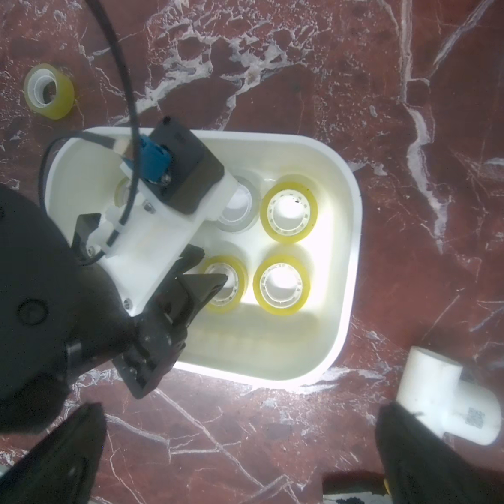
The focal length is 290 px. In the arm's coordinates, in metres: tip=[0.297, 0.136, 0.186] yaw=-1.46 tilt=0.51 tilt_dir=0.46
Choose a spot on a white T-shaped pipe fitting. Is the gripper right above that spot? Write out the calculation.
White T-shaped pipe fitting: at (452, 406)
Where the gripper would land: (275, 315)
Offset right in the image ≈ 0.130 m
Offset up in the image ≈ -0.049 m
Image right, in the arm's axes = (cos(yaw), sin(yaw)) = (cos(-1.46), sin(-1.46)) = (0.111, -0.994)
Image up, in the arm's axes = (-sin(yaw), cos(yaw)) = (0.994, 0.111)
Move = offset right × image right + offset up × image up = 0.130 × (0.111, -0.994) + (-0.049) × (0.994, 0.111) = (-0.034, -0.135) m
Goal = tip + move = (0.297, 0.136) + (-0.034, -0.135) = (0.263, 0.001) m
Distance to move = √((-0.034)² + (-0.135)²) = 0.139 m
Lined up (within 0.02 m)? 0.139 ≥ 0.02, so no
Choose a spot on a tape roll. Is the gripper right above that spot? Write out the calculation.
Tape roll: at (46, 86)
Where the gripper would land: (275, 315)
Offset right in the image ≈ -0.244 m
Offset up in the image ≈ 0.218 m
Image right, in the arm's axes = (cos(yaw), sin(yaw)) = (cos(-1.46), sin(-1.46)) = (0.111, -0.994)
Image up, in the arm's axes = (-sin(yaw), cos(yaw)) = (0.994, 0.111)
Move = offset right × image right + offset up × image up = -0.244 × (0.111, -0.994) + 0.218 × (0.994, 0.111) = (0.190, 0.267) m
Goal = tip + move = (0.297, 0.136) + (0.190, 0.267) = (0.487, 0.403) m
Distance to move = √(0.190² + 0.267²) = 0.328 m
Lined up (within 0.02 m)? 0.328 ≥ 0.02, so no
